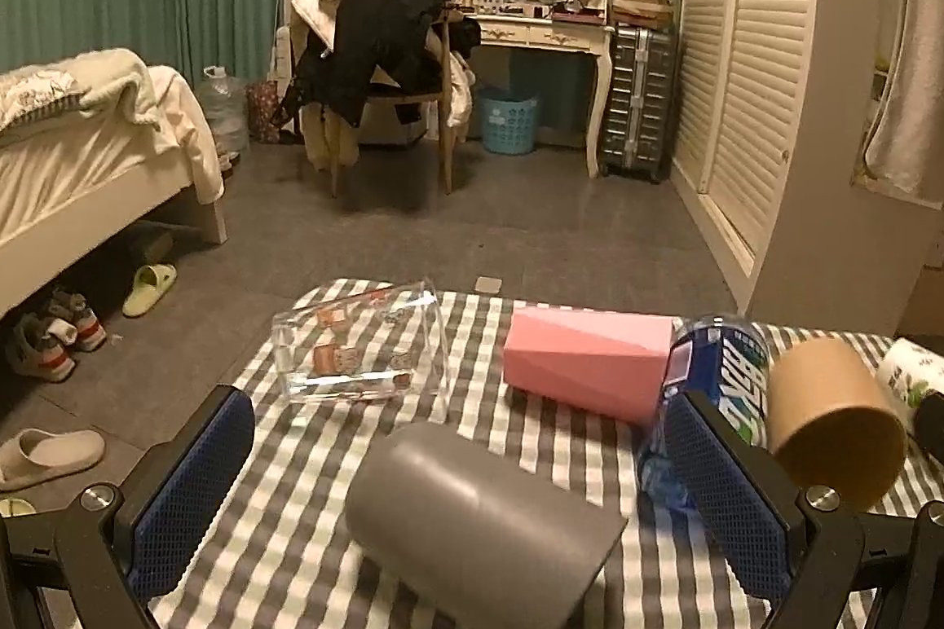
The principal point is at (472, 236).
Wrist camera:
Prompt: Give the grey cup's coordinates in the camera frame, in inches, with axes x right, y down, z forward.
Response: (0.6, 4.0, 5.8)

